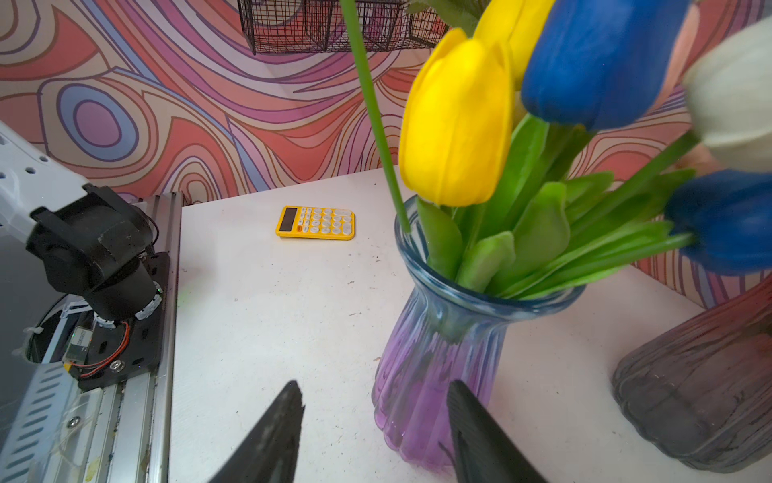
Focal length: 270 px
**Question:** If you spun the picture half a turn, which of the yellow tulip located at (456, 123) or the purple vase located at (443, 346) would sit higher in the frame?
**Answer:** the purple vase

**Question:** Printing this photo line by line beginning at the top, would the purple vase located at (443, 346) start printing later than the yellow calculator located at (304, 222)?
**Answer:** yes

**Question:** Which statement about distance from the camera is true: the yellow tulip located at (456, 123) is nearer or the yellow calculator located at (304, 222) is nearer?
**Answer:** the yellow tulip is nearer

**Question:** Which direction in the camera image, left or right, would you advise sending the gripper so it ends up nearer the yellow calculator located at (304, 222)?
**Answer:** left

**Question:** From the wrist camera's view, on which side of the gripper, right or left, could another object sit without sharing the purple vase located at (443, 346)'s side?
**Answer:** left

**Question:** Which direction, left or right, would the purple vase located at (443, 346) travel in this view if relocated farther from the gripper on the same side?
**Answer:** right

